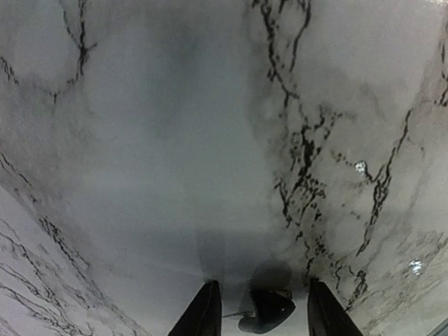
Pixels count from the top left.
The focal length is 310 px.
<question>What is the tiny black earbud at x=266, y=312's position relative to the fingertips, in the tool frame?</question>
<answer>Right by 0.1 centimetres, then down by 0.3 centimetres, then back by 0.4 centimetres.</answer>
